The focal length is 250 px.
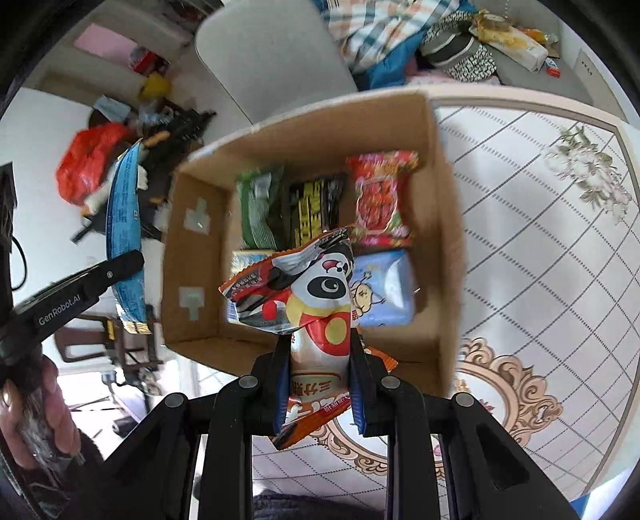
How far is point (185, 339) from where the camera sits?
0.307 m

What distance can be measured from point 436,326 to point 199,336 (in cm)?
32.0

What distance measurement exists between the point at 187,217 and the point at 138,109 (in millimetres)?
2171

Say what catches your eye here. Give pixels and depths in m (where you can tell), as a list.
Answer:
- blue tissue pack (384, 287): 0.232 m
- patterned white cloth (540, 240)
- orange panda-print snack bag (307, 292): 0.108 m
- box (192, 215): 0.326 m

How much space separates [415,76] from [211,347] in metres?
0.947

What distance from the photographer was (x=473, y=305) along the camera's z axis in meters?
0.229

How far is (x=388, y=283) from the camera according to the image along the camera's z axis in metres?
0.230

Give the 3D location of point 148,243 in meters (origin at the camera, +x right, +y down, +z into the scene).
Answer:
(-1.465, -0.244, 1.777)

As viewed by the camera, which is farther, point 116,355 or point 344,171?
point 116,355

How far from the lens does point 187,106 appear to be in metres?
1.813

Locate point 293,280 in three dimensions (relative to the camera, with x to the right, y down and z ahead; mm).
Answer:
(-11, 4, 111)

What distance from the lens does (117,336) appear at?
4.350ft

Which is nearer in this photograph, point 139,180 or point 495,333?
point 495,333

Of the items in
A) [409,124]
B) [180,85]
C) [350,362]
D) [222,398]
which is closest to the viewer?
[222,398]

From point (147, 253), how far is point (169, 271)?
77.75 inches

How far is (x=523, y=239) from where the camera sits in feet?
0.672

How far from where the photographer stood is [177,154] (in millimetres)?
1466

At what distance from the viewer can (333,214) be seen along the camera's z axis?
0.930ft
